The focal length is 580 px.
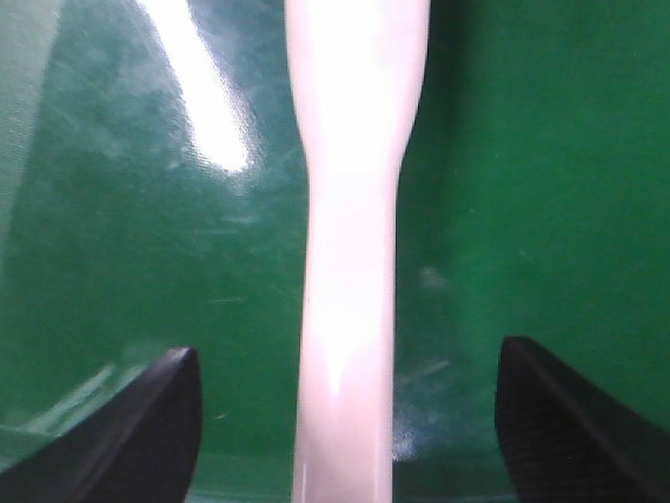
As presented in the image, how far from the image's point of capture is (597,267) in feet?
0.70

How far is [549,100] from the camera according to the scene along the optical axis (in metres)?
0.20

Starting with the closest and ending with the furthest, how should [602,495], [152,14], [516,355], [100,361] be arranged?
[602,495]
[516,355]
[152,14]
[100,361]

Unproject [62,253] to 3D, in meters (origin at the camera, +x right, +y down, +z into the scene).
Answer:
(-0.102, 0.001, 0.223)

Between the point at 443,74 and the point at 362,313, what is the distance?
0.10 m

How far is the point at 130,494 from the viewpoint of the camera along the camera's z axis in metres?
0.09

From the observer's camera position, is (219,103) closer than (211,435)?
Yes

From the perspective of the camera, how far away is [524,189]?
21.0 centimetres

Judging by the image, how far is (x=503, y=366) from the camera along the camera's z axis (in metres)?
0.12

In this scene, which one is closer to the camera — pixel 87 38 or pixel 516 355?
pixel 516 355

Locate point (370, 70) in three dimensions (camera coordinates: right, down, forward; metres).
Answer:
(0.009, -0.047, 0.149)

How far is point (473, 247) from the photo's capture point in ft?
0.70

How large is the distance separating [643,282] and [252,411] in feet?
0.51

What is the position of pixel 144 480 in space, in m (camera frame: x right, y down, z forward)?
(-0.029, 0.035, 0.091)

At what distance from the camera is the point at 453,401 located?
8.80 inches

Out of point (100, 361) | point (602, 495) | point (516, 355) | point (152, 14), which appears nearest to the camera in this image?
point (602, 495)

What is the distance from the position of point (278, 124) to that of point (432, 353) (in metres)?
0.10

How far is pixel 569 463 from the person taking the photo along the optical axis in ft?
0.28

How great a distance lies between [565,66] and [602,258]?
70 millimetres

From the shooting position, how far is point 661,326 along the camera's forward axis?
21.5cm

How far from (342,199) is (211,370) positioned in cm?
10.9
